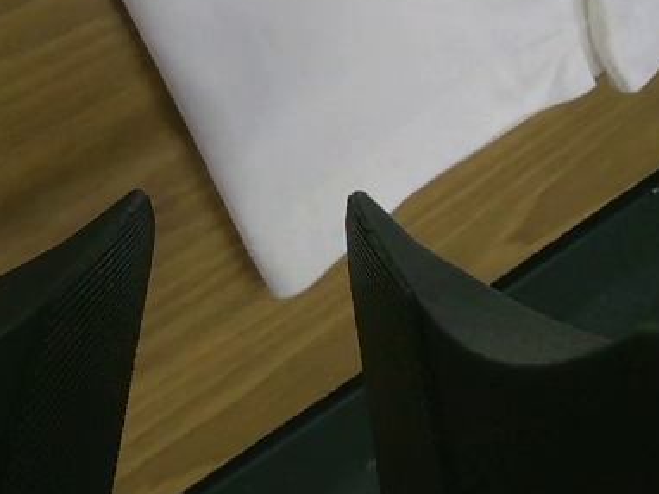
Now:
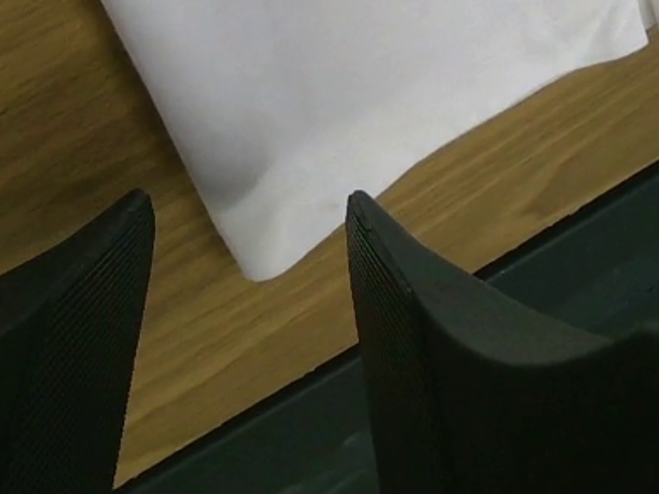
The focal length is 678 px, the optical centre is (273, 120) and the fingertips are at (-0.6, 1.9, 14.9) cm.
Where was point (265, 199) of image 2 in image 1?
[286, 223]
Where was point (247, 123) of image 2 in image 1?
[271, 158]
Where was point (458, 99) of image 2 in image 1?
[442, 138]
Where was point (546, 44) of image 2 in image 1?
[511, 89]
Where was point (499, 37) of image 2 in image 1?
[472, 85]
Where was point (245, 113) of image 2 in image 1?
[269, 150]
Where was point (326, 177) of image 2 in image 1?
[337, 204]
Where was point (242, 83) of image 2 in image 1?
[266, 127]
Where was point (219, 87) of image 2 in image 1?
[248, 130]
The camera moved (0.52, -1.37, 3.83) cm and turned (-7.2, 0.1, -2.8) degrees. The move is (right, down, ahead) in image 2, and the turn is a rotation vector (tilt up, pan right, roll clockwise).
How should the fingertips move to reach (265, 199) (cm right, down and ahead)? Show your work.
Same point in image 1: (286, 223)
Lens distortion: small
Corrected for the turn = (286, 223) rotated by (7.2, -0.1, 2.8) degrees = (282, 138)
Parallax in y = 138 - 199 = -61 px
Pixels from centre = 138 - 120 = 18 px
Depth = (focal length * move down - pixels from centre * move ahead) / parallax = (678 * (-1.37) - 18 * 3.83) / (-61) = (-928.86 - 68.94) / (-61) = -997.8 / (-61) = 16.4 cm
Right of the camera = (x - centre x) * depth / focal length = (265 - 273) * 16.4 / 678 = -0.2 cm
Down from the camera = (y - centre y) * depth / focal length = (199 - 120) * 16.4 / 678 = 1.9 cm
Offset = (right, down, depth) - fingertips = (-0.2, 1.9, 16.4) - (-0.6, 1.9, 14.9) = (0.4, 0.0, 1.5) cm
If I closed now, would that point be between the fingertips? maybe
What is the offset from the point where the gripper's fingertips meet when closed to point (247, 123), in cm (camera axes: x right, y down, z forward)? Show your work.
Same point in image 1: (271, 158)
Lens distortion: small
Corrected for the turn = (271, 158) rotated by (7.2, -0.1, 2.8) degrees = (270, 73)
Parallax in y = 73 - 123 = -50 px
Pixels from centre = 73 - 120 = -47 px
Depth = (focal length * move down - pixels from centre * move ahead) / parallax = (678 * (-1.37) - (-47) * 3.83) / (-50) = (-928.86 - (-180.01)) / (-50) = -748.85 / (-50) = 15.0 cm
Right of the camera = (x - centre x) * depth / focal length = (247 - 273) * 15.0 / 678 = -0.6 cm
Down from the camera = (y - centre y) * depth / focal length = (123 - 120) * 15.0 / 678 = 0.1 cm
Offset = (right, down, depth) - fingertips = (-0.6, 0.1, 15.0) - (-0.6, 1.9, 14.9) = (0.0, -1.8, 0.1) cm
If I closed now, would that point be between the fingertips? maybe
